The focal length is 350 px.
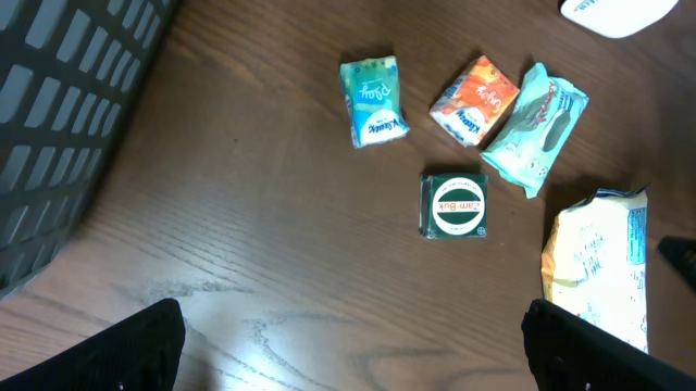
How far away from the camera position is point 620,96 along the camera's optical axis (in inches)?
15.68

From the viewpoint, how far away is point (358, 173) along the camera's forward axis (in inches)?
13.71

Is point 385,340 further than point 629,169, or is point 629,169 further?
point 629,169

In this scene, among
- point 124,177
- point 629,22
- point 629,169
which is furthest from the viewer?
point 629,169

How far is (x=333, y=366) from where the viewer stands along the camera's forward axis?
35.6 centimetres

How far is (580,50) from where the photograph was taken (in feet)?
1.26

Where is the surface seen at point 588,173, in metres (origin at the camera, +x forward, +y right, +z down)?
(0.396, 0.269, -0.026)

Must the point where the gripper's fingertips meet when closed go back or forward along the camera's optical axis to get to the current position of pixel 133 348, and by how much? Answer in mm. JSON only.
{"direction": "back", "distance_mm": 17}

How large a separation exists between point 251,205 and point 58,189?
0.14 metres

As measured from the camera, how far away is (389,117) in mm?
316

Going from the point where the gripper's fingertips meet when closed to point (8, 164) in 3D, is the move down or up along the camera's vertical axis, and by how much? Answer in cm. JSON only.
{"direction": "up", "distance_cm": 4.9}

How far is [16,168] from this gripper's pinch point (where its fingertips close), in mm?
189

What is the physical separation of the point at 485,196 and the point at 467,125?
0.237 ft

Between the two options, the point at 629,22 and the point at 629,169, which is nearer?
the point at 629,22

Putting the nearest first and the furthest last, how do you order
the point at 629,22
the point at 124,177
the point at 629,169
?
the point at 124,177 → the point at 629,22 → the point at 629,169

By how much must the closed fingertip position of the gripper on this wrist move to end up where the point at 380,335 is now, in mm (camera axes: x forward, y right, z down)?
(268, 31, 109)

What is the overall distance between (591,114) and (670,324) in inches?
11.05

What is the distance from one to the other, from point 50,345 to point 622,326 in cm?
55.5

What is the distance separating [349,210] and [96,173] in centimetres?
21.5

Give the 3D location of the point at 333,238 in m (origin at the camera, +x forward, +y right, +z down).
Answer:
(0.348, -0.018, 0.041)

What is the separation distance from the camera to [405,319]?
0.37 metres

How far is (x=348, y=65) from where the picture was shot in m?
0.31

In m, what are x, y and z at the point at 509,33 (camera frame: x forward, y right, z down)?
(0.368, 0.166, -0.172)

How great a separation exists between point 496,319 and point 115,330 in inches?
15.38

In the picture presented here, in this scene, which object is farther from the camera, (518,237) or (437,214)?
(518,237)

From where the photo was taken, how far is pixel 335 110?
34.0 centimetres

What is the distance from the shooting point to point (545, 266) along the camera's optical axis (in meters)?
0.39
